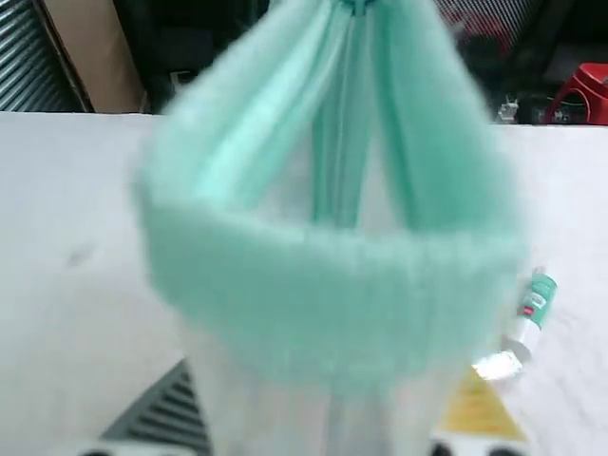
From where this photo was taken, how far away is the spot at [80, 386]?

24.3 centimeters

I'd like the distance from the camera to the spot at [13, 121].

45.1 centimeters

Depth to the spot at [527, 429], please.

22.8 centimeters

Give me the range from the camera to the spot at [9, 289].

29.2 centimeters

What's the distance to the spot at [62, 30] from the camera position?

107.7 centimeters

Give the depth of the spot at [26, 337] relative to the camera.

26.5 centimeters

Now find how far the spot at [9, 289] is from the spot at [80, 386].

10.0 centimeters

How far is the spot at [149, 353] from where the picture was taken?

25.9 centimeters

